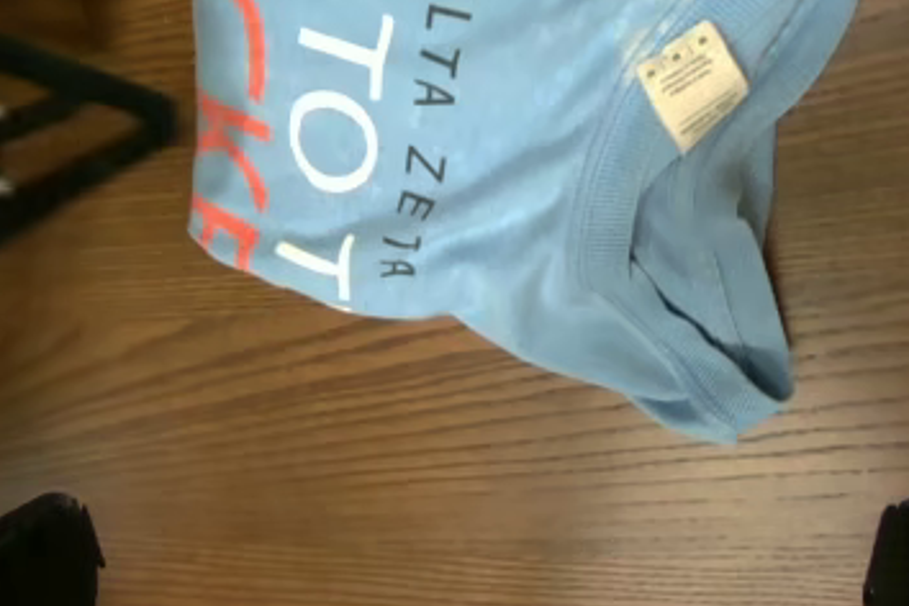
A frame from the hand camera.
[request] Planning a pinch grasp: is the collar label at x=697, y=86 narrower than the 5 centimeters finger gap?
[reply] Yes
[request] How far off is the collar label at x=697, y=86 from whoever took this picture?
[reply] 26.9 centimeters
